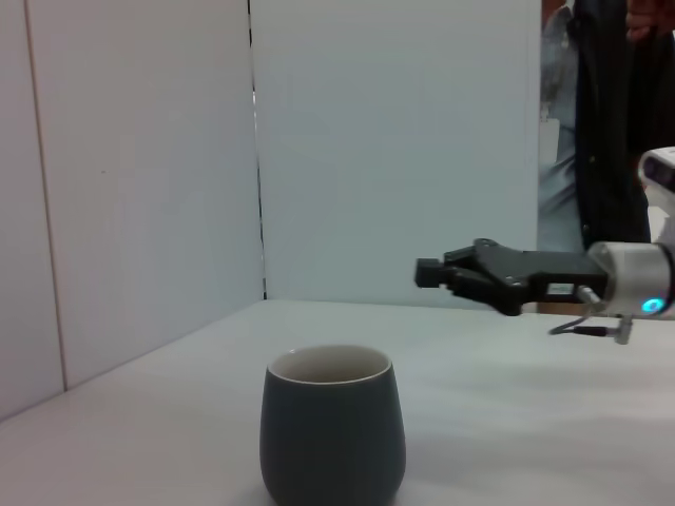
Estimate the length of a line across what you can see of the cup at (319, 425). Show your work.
Real size ≈ 8.8 cm
Opposite edges: (261, 425), (403, 425)
Apparent size = 403 - 261 = 142 px
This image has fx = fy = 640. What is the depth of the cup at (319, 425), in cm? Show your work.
Distance from the camera = focal length * real size / apparent size = 640 * 8.8 / 142 = 39.7 cm
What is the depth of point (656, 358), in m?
0.647
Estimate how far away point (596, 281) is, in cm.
45.6
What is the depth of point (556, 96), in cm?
157.7
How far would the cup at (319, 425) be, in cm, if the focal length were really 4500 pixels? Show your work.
Distance from the camera = focal length * real size / apparent size = 4500 * 8.8 / 142 = 278.9 cm
